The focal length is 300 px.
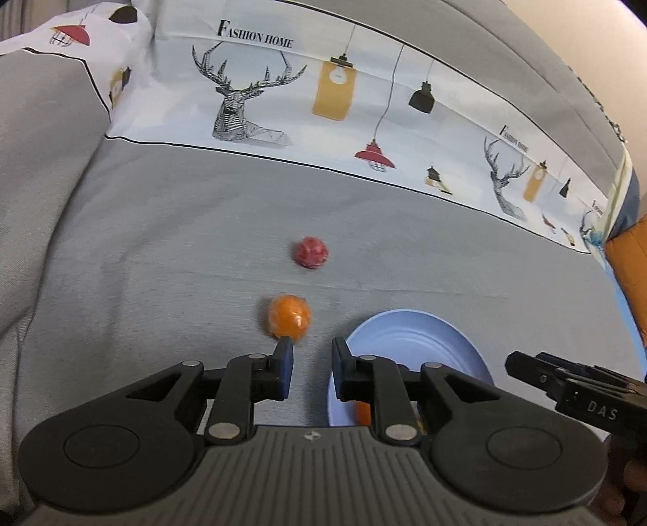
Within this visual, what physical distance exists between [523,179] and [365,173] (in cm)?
51.9

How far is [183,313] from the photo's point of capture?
240mm

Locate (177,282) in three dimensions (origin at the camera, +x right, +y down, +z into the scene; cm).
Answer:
(-12.5, 0.9, 25.4)

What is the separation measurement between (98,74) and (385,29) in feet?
1.52

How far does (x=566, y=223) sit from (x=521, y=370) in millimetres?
966

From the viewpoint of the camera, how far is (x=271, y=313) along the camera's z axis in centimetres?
24.8

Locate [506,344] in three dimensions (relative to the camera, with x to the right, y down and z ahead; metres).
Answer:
(0.269, 0.102, 0.359)

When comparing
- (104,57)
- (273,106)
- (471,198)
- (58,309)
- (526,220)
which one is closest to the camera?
(58,309)

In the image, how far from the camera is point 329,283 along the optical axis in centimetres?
32.2

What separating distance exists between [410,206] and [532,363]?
0.34 metres

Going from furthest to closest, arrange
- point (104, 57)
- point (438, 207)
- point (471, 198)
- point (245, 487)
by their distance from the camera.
point (471, 198) → point (438, 207) → point (104, 57) → point (245, 487)

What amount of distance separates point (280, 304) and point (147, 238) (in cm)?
15.2

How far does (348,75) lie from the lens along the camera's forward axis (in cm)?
44.5

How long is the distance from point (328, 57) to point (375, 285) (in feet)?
1.30

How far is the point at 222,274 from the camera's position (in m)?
0.28

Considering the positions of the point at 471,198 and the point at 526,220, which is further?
the point at 526,220

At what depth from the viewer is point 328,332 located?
0.28 metres

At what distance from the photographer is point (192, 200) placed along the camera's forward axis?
315 millimetres

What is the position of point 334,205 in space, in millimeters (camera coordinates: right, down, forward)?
(23, -89, 394)

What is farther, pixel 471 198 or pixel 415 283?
pixel 471 198

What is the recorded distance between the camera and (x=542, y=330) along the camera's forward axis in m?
0.41

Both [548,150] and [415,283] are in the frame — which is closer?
[415,283]

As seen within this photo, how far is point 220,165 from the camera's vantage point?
367 millimetres
